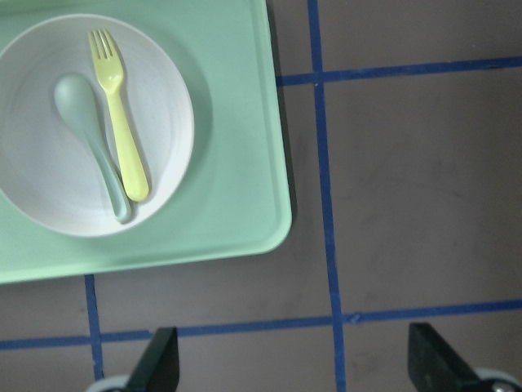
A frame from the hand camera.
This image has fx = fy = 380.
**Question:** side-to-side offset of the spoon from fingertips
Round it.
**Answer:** Left 19 cm.

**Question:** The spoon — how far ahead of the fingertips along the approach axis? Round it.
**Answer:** Approximately 20 cm.

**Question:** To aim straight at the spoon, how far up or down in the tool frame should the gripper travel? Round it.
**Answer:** Up 13 cm.

